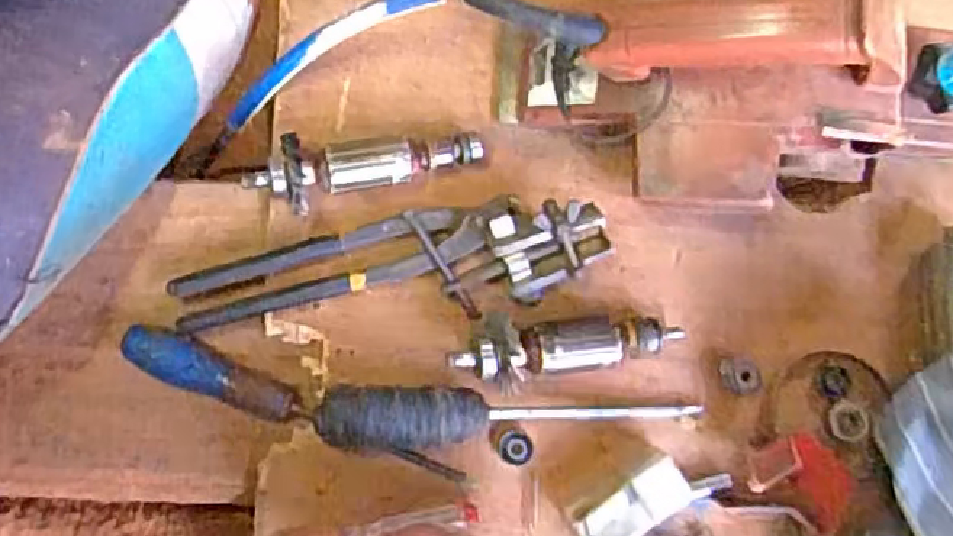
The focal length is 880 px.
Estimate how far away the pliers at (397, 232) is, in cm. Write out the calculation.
Edge pixels: (168, 295), (516, 207)
Physical span across the line of sight ~ 21.9 cm
Span in pixels = sqrt((516 - 168)**2 + (295 - 207)**2) = 359 px
Depth = focal length * physical span / span in pixels = 880 * 21.9 / 359 = 53.7 cm
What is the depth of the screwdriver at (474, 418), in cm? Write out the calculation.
Edge pixels: (312, 418), (697, 418)
Physical span across the line of sight ~ 22.7 cm
Span in pixels = 697 - 312 = 385 px
Depth = focal length * physical span / span in pixels = 880 * 22.7 / 385 = 51.9 cm
